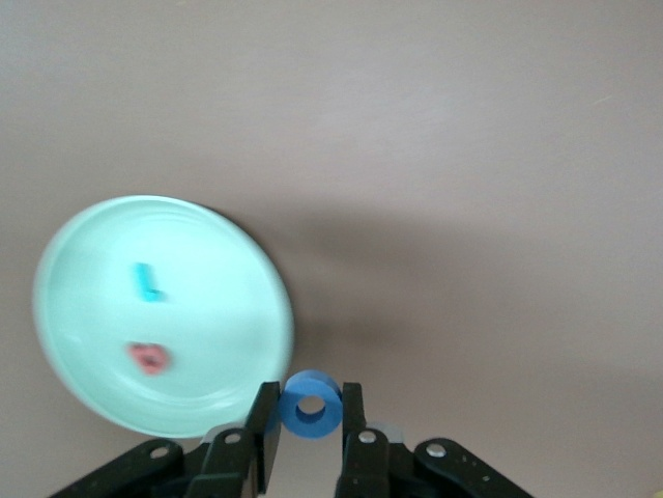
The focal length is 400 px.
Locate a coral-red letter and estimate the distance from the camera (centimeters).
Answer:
(150, 358), 33.4 centimeters

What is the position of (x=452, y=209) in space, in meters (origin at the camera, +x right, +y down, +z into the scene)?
(0.087, -0.033, 0.296)

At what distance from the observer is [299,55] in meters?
0.28

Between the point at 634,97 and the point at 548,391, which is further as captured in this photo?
the point at 548,391

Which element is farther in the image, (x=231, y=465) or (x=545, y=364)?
(x=545, y=364)

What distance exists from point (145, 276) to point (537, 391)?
0.33m

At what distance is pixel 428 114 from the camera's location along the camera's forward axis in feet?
0.93

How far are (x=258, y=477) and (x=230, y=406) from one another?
0.21 m

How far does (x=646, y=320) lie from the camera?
0.994 feet

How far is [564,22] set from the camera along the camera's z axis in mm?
264

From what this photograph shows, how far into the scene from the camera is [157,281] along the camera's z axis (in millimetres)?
320

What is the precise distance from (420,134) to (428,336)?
0.509 feet

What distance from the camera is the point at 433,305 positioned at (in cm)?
31.3

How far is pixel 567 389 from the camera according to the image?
32.0 cm

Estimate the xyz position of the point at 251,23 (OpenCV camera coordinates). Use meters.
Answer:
(-0.058, -0.161, 0.279)

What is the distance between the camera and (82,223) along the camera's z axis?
0.30m

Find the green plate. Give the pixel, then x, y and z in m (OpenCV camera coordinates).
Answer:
[207,259], at (-0.099, 0.005, 0.312)
